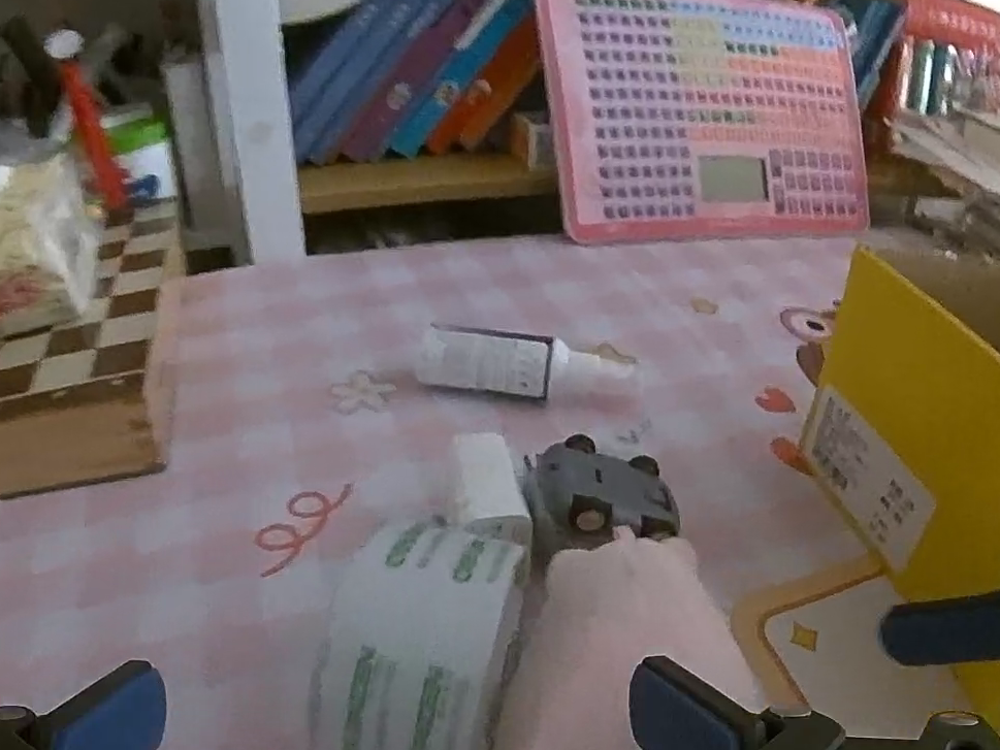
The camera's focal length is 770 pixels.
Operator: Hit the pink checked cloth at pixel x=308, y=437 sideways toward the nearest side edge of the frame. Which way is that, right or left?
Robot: left
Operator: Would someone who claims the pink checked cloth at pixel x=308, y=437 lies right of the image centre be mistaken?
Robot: yes
